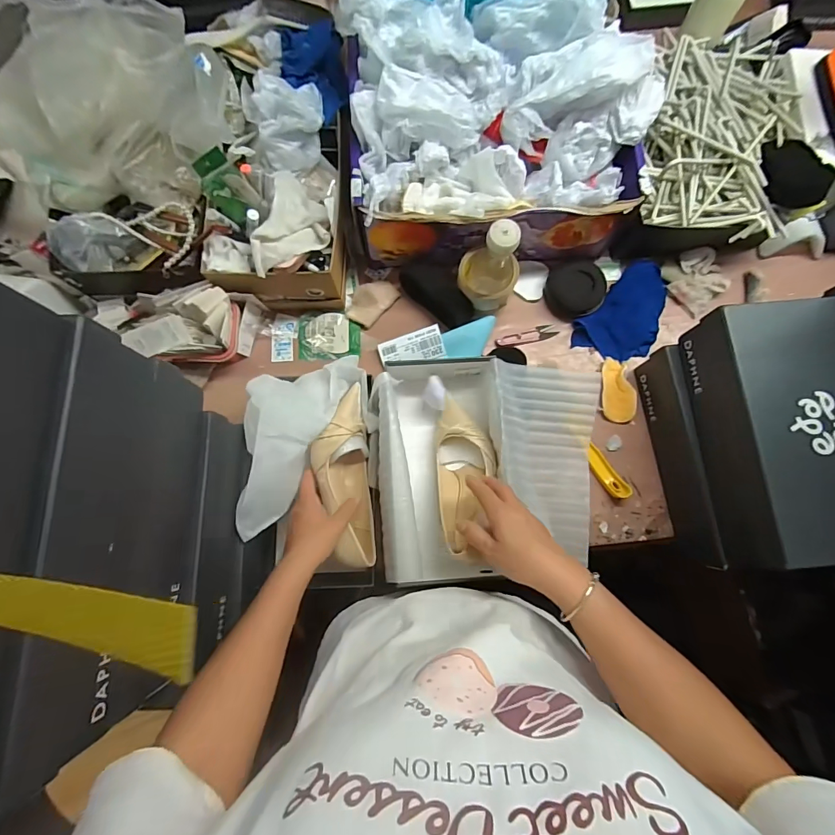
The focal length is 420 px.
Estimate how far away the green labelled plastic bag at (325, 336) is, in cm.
67.6
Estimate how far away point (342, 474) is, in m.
0.552
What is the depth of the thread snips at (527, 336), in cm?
67.6
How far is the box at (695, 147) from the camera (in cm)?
66.2
